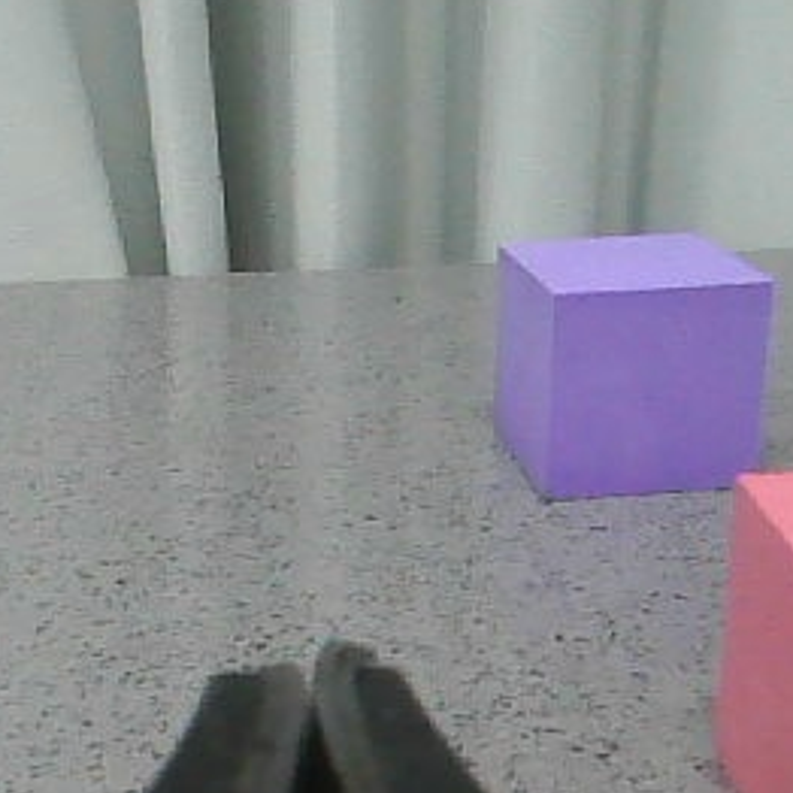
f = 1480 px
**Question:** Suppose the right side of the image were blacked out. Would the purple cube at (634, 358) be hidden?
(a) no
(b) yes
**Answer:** (b) yes

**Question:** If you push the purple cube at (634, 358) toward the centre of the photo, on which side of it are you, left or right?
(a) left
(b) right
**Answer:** (b) right

